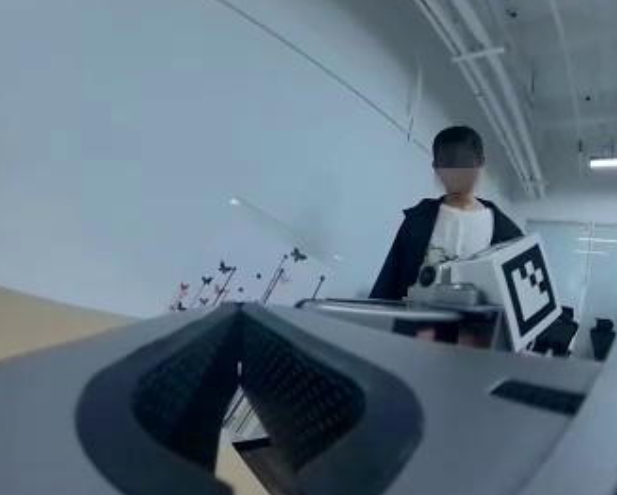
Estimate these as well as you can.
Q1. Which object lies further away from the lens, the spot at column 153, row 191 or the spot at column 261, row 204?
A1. spot at column 261, row 204

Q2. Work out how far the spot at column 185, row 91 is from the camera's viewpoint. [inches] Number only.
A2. 34.2

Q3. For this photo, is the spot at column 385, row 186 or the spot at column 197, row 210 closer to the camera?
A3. spot at column 197, row 210

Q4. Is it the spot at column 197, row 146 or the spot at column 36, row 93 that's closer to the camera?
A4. spot at column 36, row 93

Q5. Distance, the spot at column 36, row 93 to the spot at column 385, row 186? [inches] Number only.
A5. 73.6

